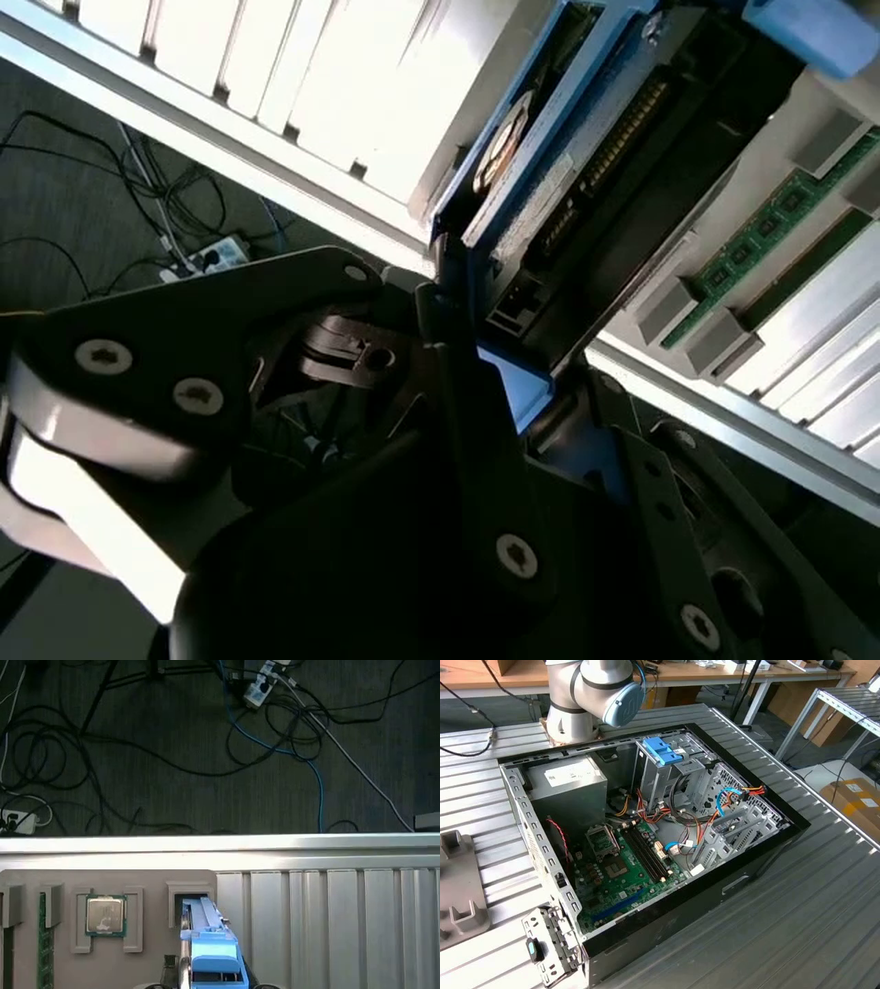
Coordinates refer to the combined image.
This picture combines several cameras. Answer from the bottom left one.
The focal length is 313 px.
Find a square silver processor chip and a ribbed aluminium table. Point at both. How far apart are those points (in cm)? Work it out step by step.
Square silver processor chip: at (106, 916), depth: about 28.2 cm
Ribbed aluminium table: at (330, 924), depth: about 31.4 cm
Offset across the image: about 21.8 cm
Depth offset = 31.4 - 28.2 = 3.2 cm
Straight-line distance = sqrt(offset across the image^2 + depth offset^2) = sqrt(21.8^2 + 3.2^2) = 22.0 cm
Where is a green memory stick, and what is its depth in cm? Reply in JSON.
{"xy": [42, 947], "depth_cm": 27.0}
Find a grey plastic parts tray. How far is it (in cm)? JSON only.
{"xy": [149, 883], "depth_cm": 29.6}
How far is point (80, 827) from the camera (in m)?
1.12
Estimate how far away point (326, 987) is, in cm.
31.1
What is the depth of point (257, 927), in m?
0.31
